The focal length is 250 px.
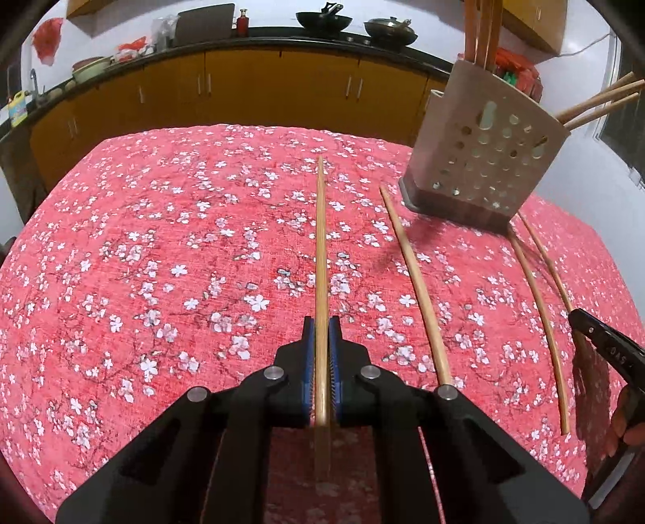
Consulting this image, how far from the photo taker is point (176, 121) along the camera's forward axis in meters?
1.031

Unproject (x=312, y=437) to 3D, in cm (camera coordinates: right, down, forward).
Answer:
(-0.4, 8.1, 9.3)

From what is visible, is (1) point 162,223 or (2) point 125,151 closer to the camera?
(1) point 162,223

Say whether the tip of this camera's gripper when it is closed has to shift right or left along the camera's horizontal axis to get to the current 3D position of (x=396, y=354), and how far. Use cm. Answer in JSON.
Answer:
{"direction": "right", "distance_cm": 4.1}

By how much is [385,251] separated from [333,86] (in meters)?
1.190

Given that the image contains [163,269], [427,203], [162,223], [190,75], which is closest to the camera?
[163,269]

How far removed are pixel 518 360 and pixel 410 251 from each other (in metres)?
0.120

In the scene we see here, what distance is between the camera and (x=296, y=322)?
0.131m

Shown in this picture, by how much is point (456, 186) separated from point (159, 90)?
1452mm

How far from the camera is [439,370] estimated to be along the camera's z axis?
0.391ft

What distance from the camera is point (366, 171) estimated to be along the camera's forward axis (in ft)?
0.798

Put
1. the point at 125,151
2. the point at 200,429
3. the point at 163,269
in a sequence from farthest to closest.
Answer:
the point at 125,151 → the point at 163,269 → the point at 200,429

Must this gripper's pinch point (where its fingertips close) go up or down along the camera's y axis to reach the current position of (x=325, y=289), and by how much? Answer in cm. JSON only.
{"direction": "up", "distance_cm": 1.9}

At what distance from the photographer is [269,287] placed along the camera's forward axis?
0.141 meters

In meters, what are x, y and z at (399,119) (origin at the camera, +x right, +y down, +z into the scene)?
(0.422, -0.773, 1.143)

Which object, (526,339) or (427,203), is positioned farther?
(427,203)

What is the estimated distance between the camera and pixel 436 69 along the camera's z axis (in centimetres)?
89.4

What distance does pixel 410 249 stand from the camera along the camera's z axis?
0.173 meters

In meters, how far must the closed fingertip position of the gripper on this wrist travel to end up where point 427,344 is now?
0.064

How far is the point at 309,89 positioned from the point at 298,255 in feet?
3.929

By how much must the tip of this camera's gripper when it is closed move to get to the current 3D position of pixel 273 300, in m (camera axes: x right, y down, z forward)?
(-0.027, -0.013, 0.007)

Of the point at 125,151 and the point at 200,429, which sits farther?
the point at 125,151

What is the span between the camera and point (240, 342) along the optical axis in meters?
0.118

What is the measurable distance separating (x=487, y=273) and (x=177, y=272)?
23.2 centimetres

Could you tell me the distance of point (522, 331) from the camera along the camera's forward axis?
14.3 cm

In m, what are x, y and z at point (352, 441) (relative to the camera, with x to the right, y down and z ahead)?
(0.014, 0.084, 0.094)
